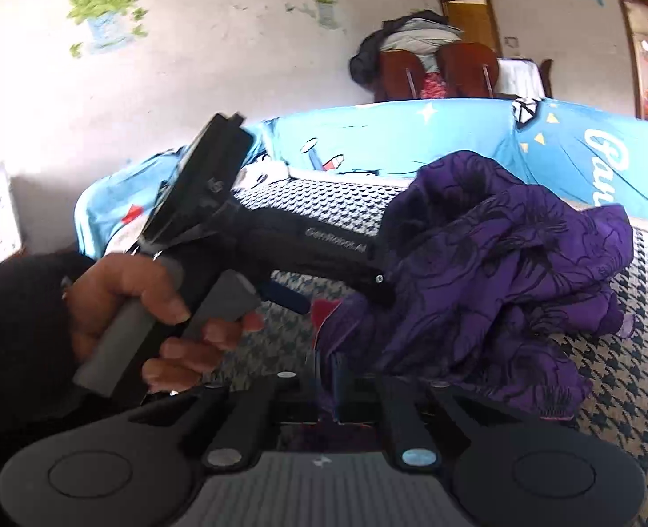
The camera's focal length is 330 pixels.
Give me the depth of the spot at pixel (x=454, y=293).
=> 21.3 cm
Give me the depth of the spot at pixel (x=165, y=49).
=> 99.1 cm
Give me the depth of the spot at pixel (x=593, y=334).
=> 21.2 cm
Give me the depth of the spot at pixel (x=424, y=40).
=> 140.1 cm
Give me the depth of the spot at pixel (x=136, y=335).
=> 16.1 cm
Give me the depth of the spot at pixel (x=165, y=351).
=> 16.8 cm
